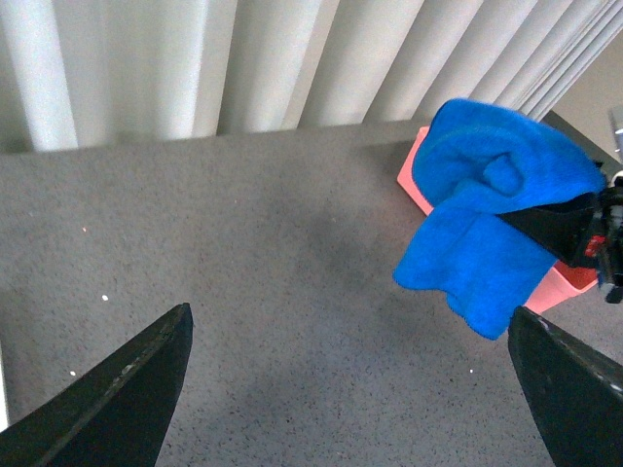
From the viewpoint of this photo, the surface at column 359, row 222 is 572 millimetres away.
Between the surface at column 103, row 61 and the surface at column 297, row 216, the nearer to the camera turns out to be the surface at column 103, row 61.
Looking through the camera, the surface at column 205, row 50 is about 475 millimetres away.
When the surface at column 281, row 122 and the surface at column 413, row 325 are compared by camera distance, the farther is the surface at column 281, row 122.
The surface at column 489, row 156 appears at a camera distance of 258 millimetres.
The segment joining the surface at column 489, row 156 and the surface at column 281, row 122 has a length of 448 millimetres.
